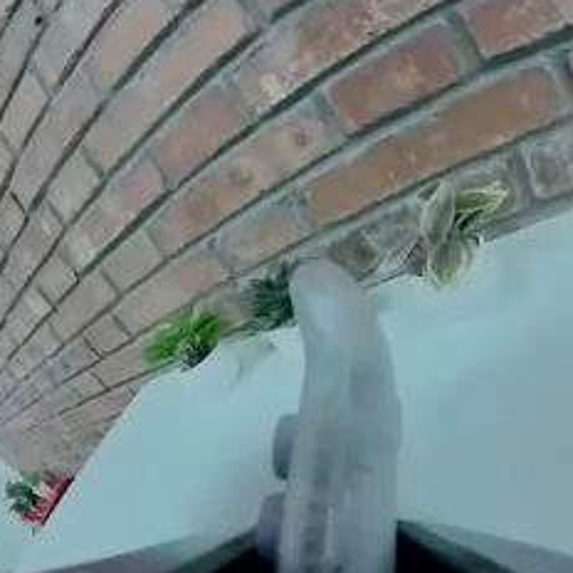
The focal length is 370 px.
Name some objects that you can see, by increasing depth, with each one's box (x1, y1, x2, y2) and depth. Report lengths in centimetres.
1. small green potted plant: [375, 183, 511, 314], 20.9 cm
2. small green potted plant: [247, 262, 294, 333], 28.2 cm
3. small green potted plant: [146, 309, 230, 370], 34.7 cm
4. small green potted plant: [5, 472, 62, 526], 105.5 cm

